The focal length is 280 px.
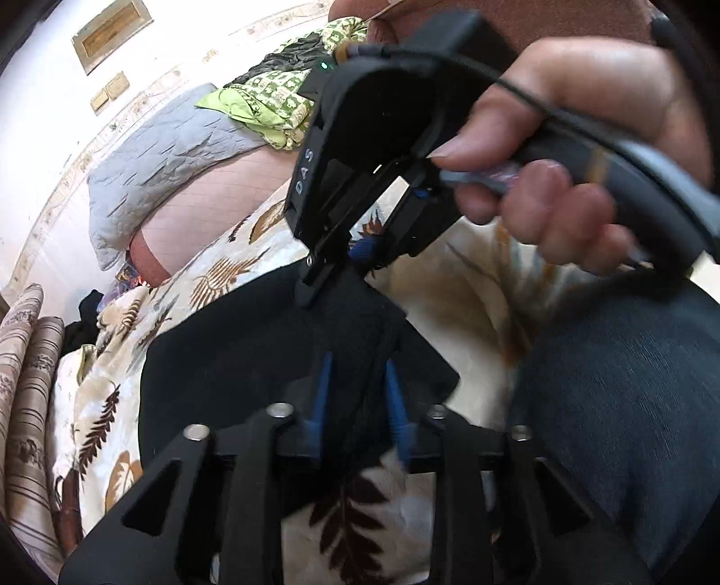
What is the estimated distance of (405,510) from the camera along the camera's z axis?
4.37 inches

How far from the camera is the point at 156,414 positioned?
0.456 ft

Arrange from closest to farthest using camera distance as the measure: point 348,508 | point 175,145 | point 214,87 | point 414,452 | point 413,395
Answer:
point 414,452 < point 413,395 < point 348,508 < point 175,145 < point 214,87

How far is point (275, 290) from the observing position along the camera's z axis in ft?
0.586

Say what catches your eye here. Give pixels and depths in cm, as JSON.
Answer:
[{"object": "grey quilted pillow", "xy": [171, 166], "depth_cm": 54.0}, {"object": "black pants", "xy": [252, 360], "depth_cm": 15.9}, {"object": "cream leaf-print blanket", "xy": [252, 269], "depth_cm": 35.1}]

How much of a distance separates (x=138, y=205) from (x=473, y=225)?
774 millimetres

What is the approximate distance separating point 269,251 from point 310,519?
328 mm

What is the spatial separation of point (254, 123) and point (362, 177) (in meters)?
0.618

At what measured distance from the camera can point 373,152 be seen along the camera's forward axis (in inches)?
4.02

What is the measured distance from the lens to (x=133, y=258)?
0.605 m

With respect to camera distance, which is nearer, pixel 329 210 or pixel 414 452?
pixel 414 452

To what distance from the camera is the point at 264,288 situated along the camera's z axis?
179 mm

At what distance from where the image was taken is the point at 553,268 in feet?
0.518

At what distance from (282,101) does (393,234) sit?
58.2 cm

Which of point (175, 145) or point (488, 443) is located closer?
point (488, 443)

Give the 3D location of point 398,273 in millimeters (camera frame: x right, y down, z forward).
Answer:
(34, -16, 219)

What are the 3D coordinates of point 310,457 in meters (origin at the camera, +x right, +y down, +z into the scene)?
(-0.013, 0.045, 0.066)

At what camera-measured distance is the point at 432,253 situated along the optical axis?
21.4 cm
